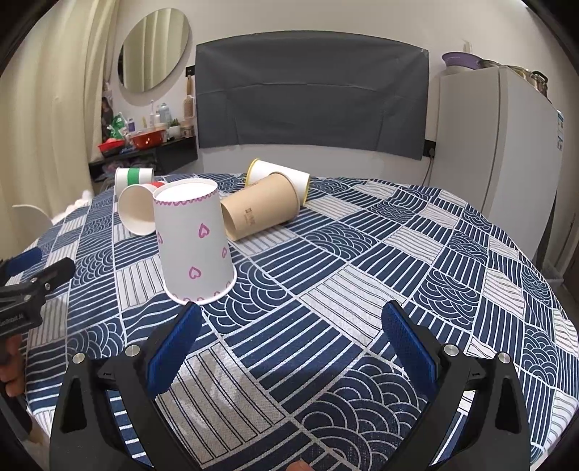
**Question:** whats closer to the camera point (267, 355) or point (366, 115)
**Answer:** point (267, 355)

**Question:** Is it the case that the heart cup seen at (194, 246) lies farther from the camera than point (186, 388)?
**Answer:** Yes.

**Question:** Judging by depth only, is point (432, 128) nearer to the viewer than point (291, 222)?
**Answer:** No.

